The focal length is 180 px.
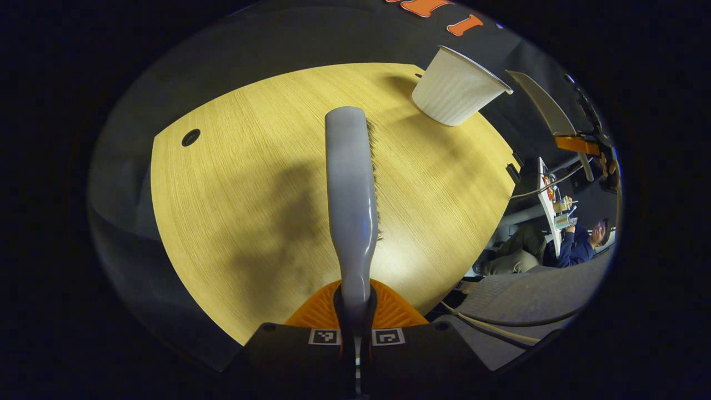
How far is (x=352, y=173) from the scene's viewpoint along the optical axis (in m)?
0.111

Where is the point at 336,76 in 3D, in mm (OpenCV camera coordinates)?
(-59, -435, 404)

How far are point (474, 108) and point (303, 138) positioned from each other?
0.449m

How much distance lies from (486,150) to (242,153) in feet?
2.280

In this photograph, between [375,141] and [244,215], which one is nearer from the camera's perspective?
[244,215]

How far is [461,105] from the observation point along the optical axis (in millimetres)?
334

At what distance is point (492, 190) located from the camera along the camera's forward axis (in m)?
0.397

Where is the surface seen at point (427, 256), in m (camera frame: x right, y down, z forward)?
(0.137, 0.119, 0.300)

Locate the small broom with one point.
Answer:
(351, 189)

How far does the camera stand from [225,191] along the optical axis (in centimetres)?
25.7

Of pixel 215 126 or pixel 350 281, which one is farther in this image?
pixel 215 126

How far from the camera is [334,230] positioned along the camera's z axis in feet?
0.357

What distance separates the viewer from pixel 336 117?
0.119m

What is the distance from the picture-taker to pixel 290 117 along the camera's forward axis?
1.066 feet

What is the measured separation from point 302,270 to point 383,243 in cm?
14.5

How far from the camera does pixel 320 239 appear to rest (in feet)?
0.886

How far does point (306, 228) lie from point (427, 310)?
29.8 centimetres

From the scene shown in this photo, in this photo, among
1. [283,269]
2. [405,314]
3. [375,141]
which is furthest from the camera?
[375,141]
